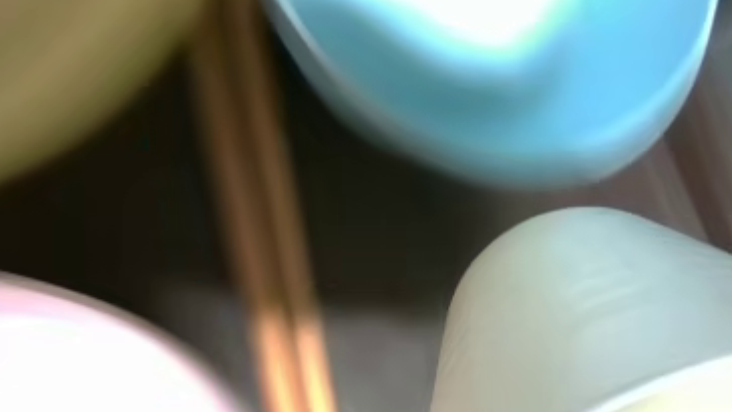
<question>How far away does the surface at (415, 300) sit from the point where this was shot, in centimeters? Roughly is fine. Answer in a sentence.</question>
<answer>From the viewpoint of this photo, the surface at (415, 300) is 18 centimeters away.</answer>
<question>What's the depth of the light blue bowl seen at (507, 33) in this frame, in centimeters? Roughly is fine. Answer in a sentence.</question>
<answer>From the lens, the light blue bowl seen at (507, 33) is about 20 centimeters away.</answer>
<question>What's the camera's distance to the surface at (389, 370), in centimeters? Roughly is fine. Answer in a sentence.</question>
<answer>From where the picture was taken, the surface at (389, 370) is about 18 centimeters away.</answer>
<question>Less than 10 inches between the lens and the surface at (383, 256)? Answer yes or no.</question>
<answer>yes</answer>
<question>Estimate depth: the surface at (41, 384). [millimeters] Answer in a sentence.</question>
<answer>Measured from the camera, the surface at (41, 384) is 153 millimeters away.</answer>
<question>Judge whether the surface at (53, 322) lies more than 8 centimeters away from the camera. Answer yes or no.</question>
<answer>yes</answer>
